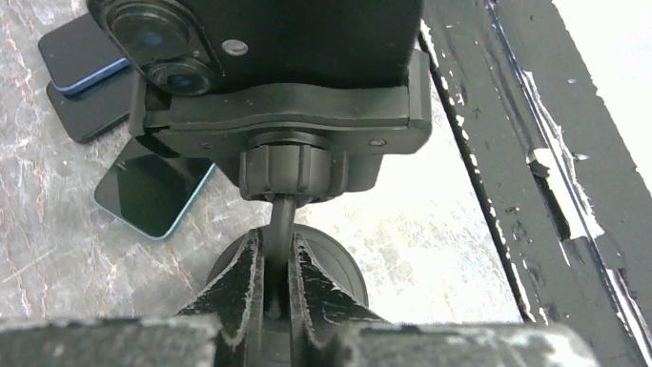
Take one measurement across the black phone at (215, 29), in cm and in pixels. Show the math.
Real size ≈ 6.7 cm
Endpoints: (103, 29), (417, 29)
Size in pixels = 417 - 103 = 314 px
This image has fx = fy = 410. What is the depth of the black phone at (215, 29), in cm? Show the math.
Distance from the camera = focal length · real size / size in pixels = 410 · 6.7 / 314 = 8.7 cm
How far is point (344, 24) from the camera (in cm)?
8.5
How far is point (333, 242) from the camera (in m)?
0.29
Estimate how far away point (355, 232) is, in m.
0.30
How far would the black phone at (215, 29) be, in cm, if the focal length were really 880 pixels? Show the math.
Distance from the camera = focal length · real size / size in pixels = 880 · 6.7 / 314 = 18.8 cm
